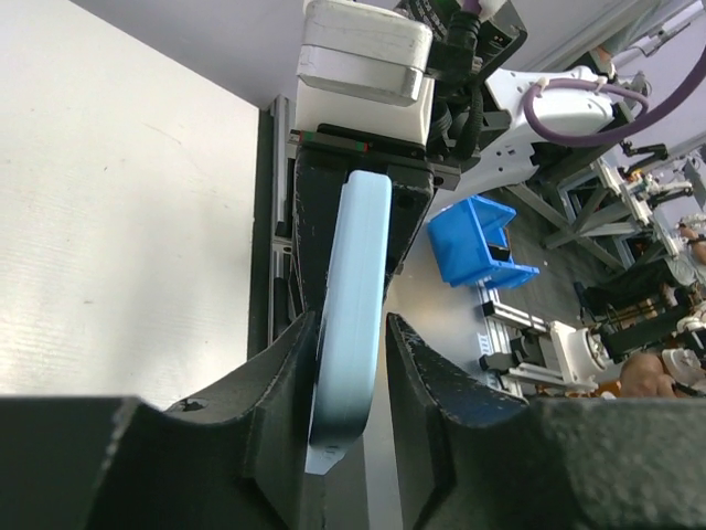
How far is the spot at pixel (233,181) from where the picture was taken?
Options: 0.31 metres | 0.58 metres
0.58 metres
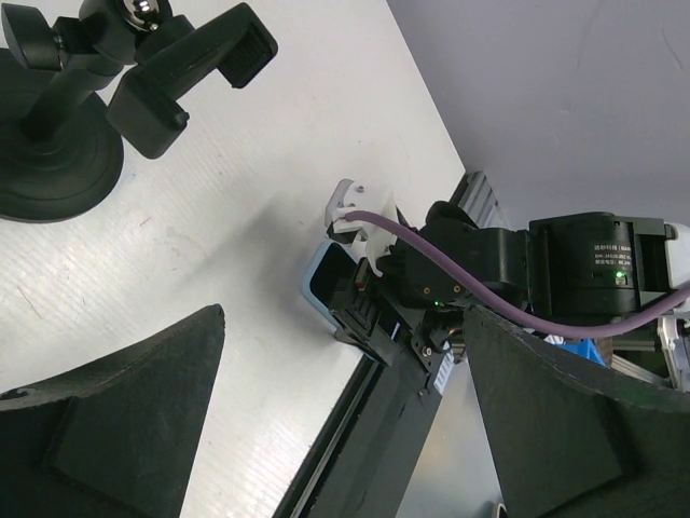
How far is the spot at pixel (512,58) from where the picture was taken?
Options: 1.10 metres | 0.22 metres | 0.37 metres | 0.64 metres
0.64 metres
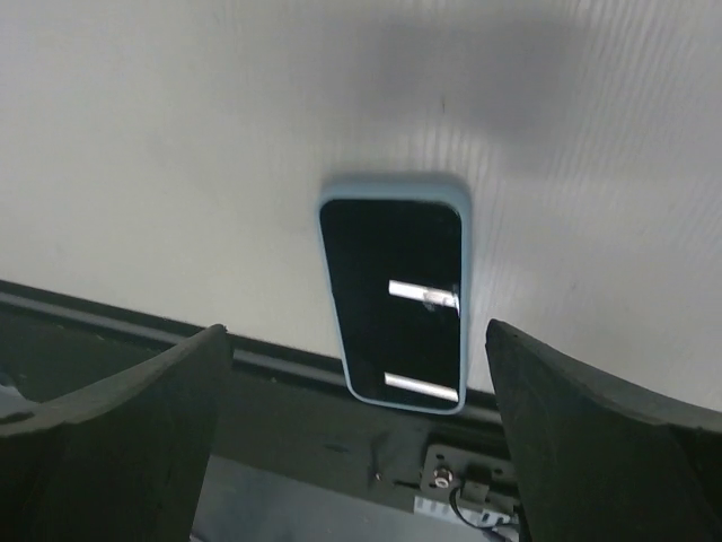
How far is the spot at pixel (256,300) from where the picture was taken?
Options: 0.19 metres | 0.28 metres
0.28 metres
